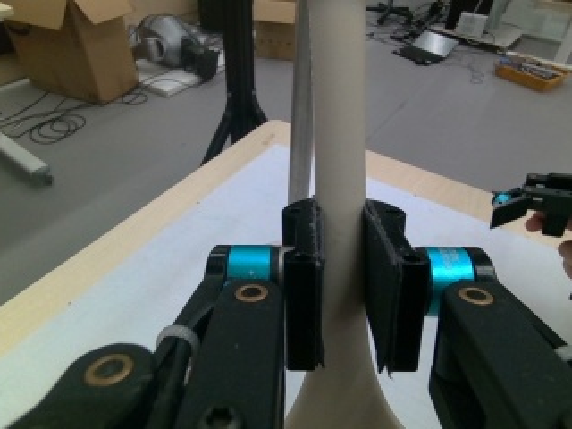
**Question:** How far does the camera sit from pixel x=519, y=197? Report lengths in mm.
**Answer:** 343 millimeters

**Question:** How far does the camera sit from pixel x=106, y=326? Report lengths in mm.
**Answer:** 404 millimeters

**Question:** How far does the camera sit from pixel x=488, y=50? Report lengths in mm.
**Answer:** 3270 millimeters

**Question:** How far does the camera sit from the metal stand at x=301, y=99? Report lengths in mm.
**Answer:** 277 millimeters

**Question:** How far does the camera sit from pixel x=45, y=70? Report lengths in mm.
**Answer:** 2052 millimeters

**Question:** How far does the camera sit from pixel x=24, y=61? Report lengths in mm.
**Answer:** 2066 millimeters

